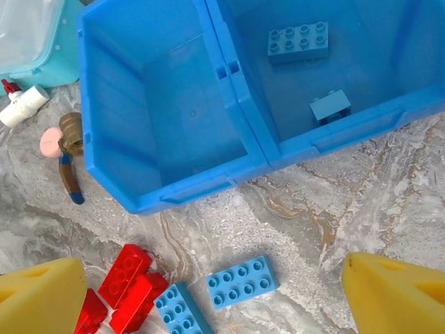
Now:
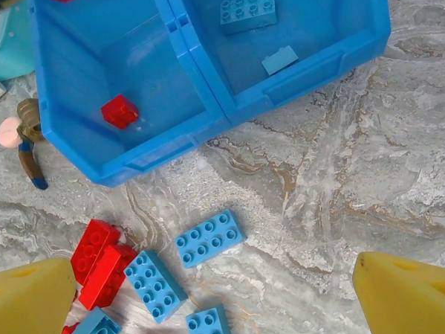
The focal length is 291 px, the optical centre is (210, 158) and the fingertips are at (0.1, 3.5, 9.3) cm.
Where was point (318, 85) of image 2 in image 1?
[370, 136]
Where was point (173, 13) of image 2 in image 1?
[223, 56]
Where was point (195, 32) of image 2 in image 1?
[245, 81]
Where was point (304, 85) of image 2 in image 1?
[355, 137]
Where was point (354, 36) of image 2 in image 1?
[418, 92]
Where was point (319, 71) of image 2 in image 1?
[374, 125]
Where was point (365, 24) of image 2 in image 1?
[432, 80]
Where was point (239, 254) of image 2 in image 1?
[270, 300]
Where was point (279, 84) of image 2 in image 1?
[329, 136]
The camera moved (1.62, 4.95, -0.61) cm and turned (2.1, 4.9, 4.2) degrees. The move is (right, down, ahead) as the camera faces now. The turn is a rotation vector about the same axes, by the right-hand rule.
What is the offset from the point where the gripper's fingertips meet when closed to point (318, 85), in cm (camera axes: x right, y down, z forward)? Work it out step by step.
Match in image 1: (370, 136)
Lens distortion: small
Corrected for the turn = (370, 136) rotated by (-2.1, -4.9, -4.2) degrees = (337, 137)
Shift in y = 137 - 85 = 52 px
Pixels from centre = 137 - 158 = -21 px
Depth = (focal length * move down - pixels from centre * move ahead) / shift = (291 * 4.95 - (-21) * (-0.61)) / 52 = (1440.45 - 12.81) / 52 = 1427.64 / 52 = 27.5 cm
Right of the camera = (x - centre x) * depth / focal length = (318 - 210) * 27.5 / 291 = 10.2 cm
Down from the camera = (y - centre y) * depth / focal length = (85 - 158) * 27.5 / 291 = -6.9 cm
Offset = (right, down, depth) - fingertips = (10.2, -6.9, 27.5) - (0.1, 3.5, 9.3) = (10.1, -10.4, 18.2) cm
Would closing now pinch that exact spot? no
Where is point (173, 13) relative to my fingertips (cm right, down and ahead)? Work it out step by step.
Match in image 1: (223, 56)
Lens distortion: small
Corrected for the turn = (223, 56) rotated by (-2.1, -4.9, -4.2) degrees = (191, 68)
Shift in y = 68 - 13 = 55 px
Pixels from centre = 68 - 158 = -90 px
Depth = (focal length * move down - pixels from centre * move ahead) / shift = (291 * 4.95 - (-90) * (-0.61)) / 55 = (1440.45 - 54.9) / 55 = 1385.55 / 55 = 25.2 cm
Right of the camera: about -3.3 cm
Down from the camera: about -12.7 cm
Offset = (right, down, depth) - fingertips = (-3.3, -12.7, 25.2) - (0.1, 3.5, 9.3) = (-3.4, -16.2, 15.9) cm
Would closing now pinch that exact spot? no
